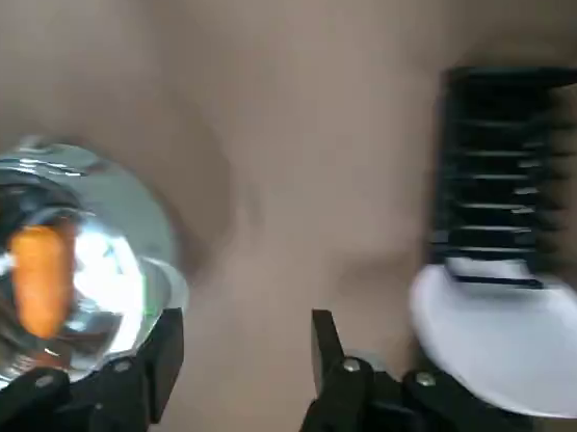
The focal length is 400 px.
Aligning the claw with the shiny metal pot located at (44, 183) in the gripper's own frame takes 20.5 cm left and 3.0 cm up.
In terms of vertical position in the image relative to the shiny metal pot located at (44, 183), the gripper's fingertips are further down.
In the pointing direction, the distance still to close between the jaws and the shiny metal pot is 22.4 cm.
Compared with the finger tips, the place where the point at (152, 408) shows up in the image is lower.
